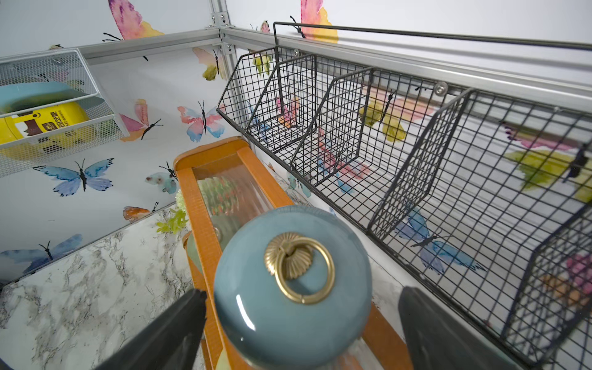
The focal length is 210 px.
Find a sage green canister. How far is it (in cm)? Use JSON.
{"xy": [293, 316], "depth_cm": 8.0}
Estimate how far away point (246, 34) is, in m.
0.469
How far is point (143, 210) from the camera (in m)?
0.678
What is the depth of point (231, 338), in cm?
8.7
